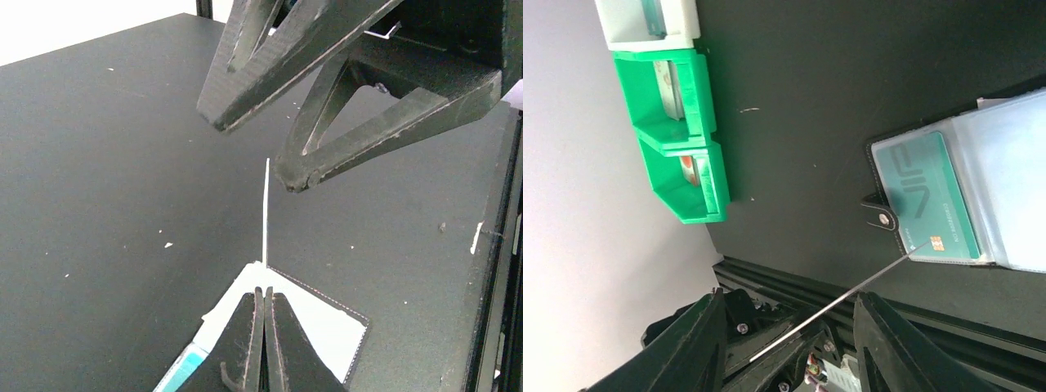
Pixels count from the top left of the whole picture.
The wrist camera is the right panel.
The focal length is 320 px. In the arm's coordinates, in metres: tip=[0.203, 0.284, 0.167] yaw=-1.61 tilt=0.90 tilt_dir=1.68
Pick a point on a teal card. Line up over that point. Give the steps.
Teal card: at (930, 200)
Where the gripper would land: (1002, 164)
Gap right in the picture ≈ -0.033 m
Gap up in the picture ≈ -0.040 m
Picture right, in the arm's axes = (cos(yaw), sin(yaw)) = (cos(-1.61), sin(-1.61)) = (-0.039, -0.999)
Picture up, in the arm's axes = (-sin(yaw), cos(yaw)) = (0.999, -0.039)
Move = gap right × picture right + gap up × picture up = -0.033 × (-0.039, -0.999) + (-0.040) × (0.999, -0.039) = (-0.039, 0.035) m
New position = tip + move = (0.203, 0.284) + (-0.039, 0.035) = (0.164, 0.319) m
Distance to move = √((-0.039)² + 0.035²) = 0.052 m
Lined up before the move (within 0.02 m)? 0.052 ≥ 0.02, so no
